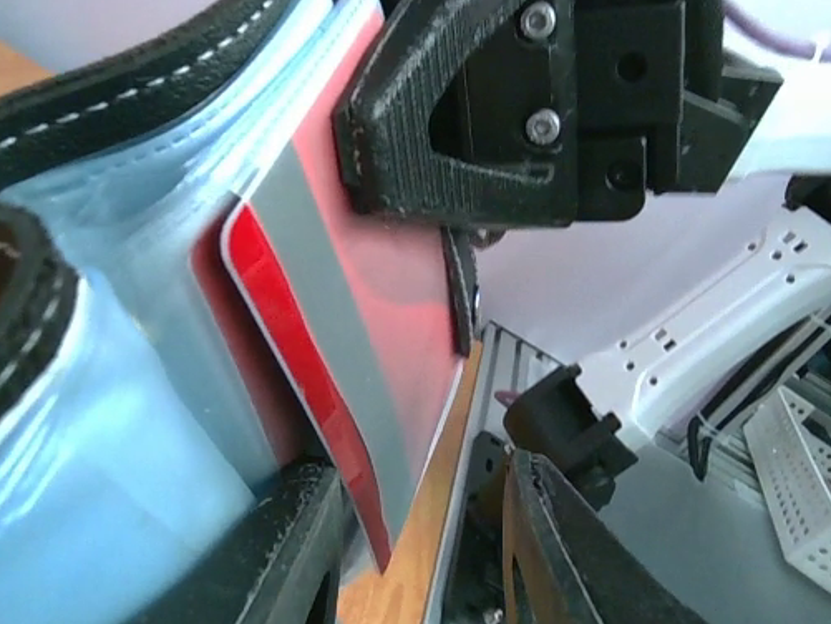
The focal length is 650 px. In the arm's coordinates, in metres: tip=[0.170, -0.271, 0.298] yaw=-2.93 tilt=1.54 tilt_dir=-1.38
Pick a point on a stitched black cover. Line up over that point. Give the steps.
Stitched black cover: pixel (93, 108)
Where the gripper would land: (392, 528)
Gap right in the picture ≈ -0.056 m
Gap up in the picture ≈ -0.008 m, ignoring height (the point only appears above the landing spot because of the viewpoint)
Picture right, in the arm's axes = (cos(yaw), sin(yaw)) = (cos(-2.93), sin(-2.93)) = (-0.978, -0.210)
Picture up, in the arm's axes = (-sin(yaw), cos(yaw)) = (0.210, -0.978)
Move = gap right × picture right + gap up × picture up = -0.056 × (-0.978, -0.210) + (-0.008) × (0.210, -0.978) = (0.053, 0.020) m
Target = tip + move = (0.170, -0.271) + (0.053, 0.020) = (0.223, -0.251) m
Distance to move = √(0.053² + 0.020²) = 0.057 m
Lined up before moving (within 0.02 m)? 0.057 ≥ 0.02, so no
